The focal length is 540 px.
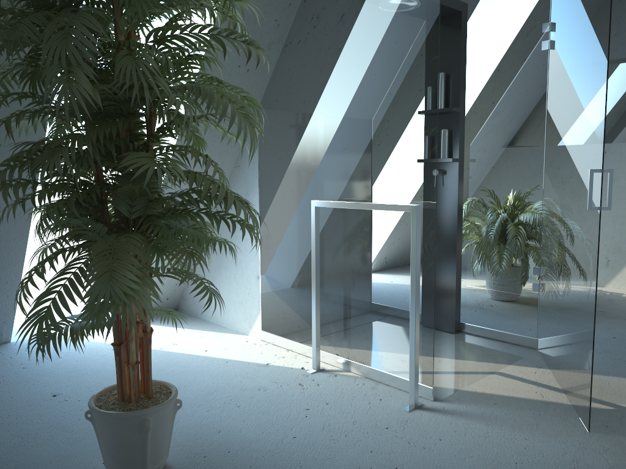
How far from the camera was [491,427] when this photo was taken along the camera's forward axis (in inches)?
83.2

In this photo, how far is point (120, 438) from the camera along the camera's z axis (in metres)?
1.70

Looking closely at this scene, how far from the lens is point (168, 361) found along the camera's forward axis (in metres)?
2.89

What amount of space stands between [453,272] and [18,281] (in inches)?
98.6

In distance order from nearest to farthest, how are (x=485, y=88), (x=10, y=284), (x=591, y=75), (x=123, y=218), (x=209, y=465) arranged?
1. (x=123, y=218)
2. (x=209, y=465)
3. (x=591, y=75)
4. (x=10, y=284)
5. (x=485, y=88)

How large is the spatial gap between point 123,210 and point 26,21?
1.84 feet

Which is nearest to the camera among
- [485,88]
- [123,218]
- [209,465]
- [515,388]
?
[123,218]

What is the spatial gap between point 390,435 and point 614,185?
11.6 feet

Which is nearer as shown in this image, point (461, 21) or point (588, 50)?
point (588, 50)

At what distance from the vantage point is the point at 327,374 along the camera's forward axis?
269 centimetres

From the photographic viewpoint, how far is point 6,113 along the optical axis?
2.31 m

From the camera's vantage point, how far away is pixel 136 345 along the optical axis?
1777mm

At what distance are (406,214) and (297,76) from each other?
39.2 inches

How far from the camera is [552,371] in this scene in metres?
2.67

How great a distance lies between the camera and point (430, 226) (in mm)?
2302

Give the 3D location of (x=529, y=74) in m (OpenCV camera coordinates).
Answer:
(1.18, -0.87, 2.95)

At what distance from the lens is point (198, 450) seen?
1956 millimetres

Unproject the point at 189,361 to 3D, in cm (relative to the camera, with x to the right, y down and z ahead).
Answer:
(-66, 68, 288)

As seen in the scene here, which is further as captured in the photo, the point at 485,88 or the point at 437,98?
the point at 485,88

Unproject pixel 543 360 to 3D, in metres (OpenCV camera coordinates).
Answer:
(1.22, 0.67, 2.86)

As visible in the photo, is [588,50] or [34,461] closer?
[34,461]

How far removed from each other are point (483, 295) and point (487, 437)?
4.40 feet

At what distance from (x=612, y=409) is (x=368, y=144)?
154 cm
